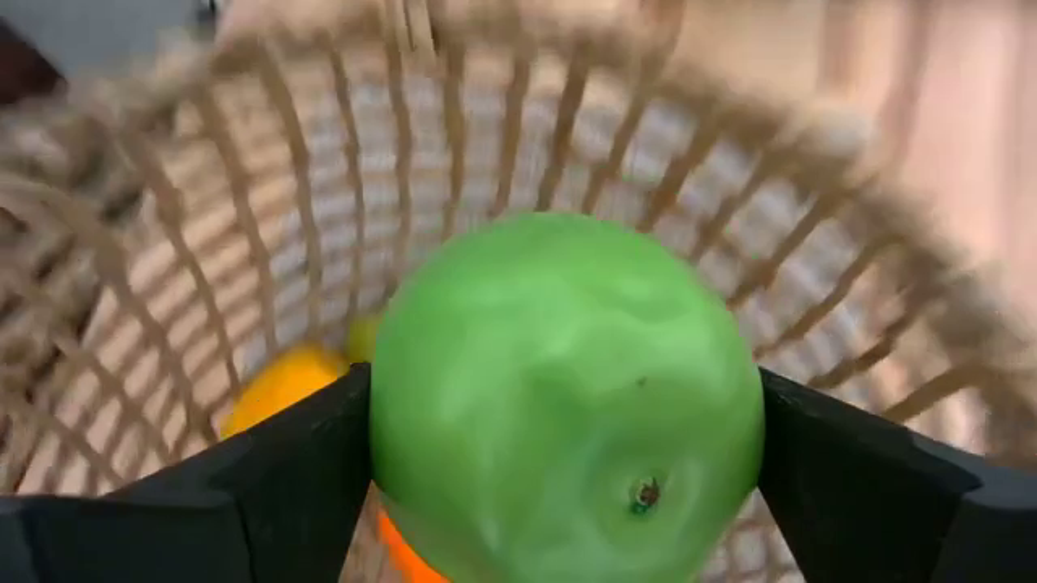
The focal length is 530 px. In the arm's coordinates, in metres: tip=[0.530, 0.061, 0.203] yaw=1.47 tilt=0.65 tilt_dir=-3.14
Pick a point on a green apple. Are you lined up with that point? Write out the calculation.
Green apple: at (567, 394)
Where the gripper would land if lowered vertically: (567, 384)
Offset right in the picture: about 0.000 m
Offset up in the picture: about -0.005 m
Picture right, in the arm's axes = (cos(yaw), sin(yaw)) = (cos(1.47), sin(1.47)) = (0.101, 0.995)
Picture up, in the arm's axes = (-sin(yaw), cos(yaw)) = (-0.995, 0.101)
Move = offset right * picture right + offset up * picture up = 0.000 * (0.101, 0.995) + (-0.005) * (-0.995, 0.101) = (0.005, -0.001) m
Goal = tip + move = (0.530, 0.061) + (0.005, -0.001) = (0.535, 0.060) m
Distance to move = sqrt(0.005^2 + (-0.001)^2) = 0.005 m
Lined up (within 0.02 m)? 0.005 < 0.02, so yes
